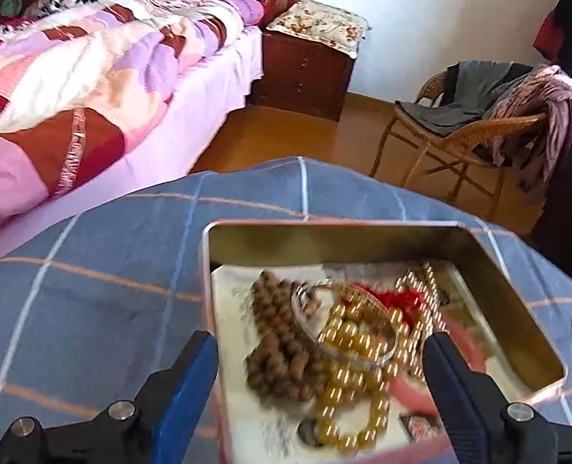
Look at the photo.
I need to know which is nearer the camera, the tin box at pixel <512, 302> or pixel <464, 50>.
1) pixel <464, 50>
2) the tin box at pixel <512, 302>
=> 2
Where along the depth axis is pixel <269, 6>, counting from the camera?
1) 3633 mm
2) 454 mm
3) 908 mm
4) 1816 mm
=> 4
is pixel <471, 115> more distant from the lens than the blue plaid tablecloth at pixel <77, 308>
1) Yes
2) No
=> 1
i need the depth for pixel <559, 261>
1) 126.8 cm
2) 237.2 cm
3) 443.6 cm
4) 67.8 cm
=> 1
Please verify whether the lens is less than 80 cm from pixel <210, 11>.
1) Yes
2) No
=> 2
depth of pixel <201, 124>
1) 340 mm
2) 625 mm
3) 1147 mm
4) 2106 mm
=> 3
